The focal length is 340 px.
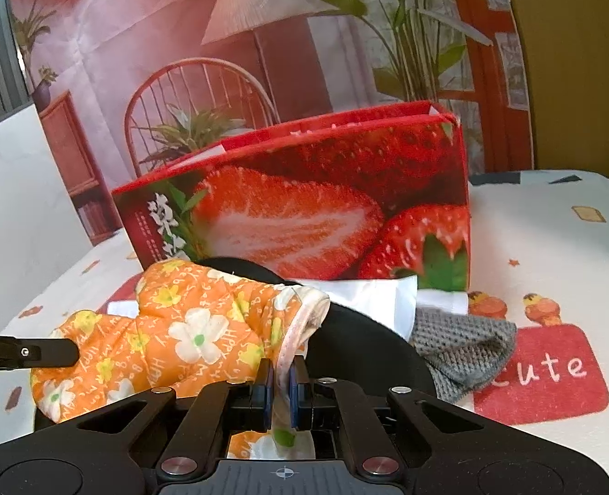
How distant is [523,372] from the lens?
0.17 m

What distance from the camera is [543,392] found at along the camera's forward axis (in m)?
0.15

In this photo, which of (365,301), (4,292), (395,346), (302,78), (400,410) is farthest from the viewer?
(4,292)

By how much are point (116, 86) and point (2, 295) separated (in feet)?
2.81

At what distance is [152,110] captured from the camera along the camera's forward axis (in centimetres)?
72.5

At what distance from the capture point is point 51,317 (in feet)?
1.32

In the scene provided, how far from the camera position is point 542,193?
1.267ft

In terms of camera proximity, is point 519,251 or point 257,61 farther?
point 257,61

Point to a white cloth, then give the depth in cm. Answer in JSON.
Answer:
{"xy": [379, 294], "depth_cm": 21.6}

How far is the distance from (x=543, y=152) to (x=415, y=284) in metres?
0.57

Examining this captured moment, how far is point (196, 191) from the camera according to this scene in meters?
0.27

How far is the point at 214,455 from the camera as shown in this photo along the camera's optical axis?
5.7 centimetres

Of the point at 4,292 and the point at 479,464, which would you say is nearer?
the point at 479,464

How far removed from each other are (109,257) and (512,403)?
2.049 ft

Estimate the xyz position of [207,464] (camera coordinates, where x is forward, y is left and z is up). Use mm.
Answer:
(53, 18, -40)

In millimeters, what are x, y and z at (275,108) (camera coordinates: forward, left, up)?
(668, 56, 289)

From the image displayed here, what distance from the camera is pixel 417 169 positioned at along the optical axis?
0.21 m

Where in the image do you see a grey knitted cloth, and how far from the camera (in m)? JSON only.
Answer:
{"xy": [462, 349], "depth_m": 0.183}

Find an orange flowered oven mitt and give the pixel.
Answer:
(186, 330)

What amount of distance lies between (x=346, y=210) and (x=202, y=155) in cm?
28.0

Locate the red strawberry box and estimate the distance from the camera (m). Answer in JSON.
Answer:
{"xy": [319, 207], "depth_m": 0.244}
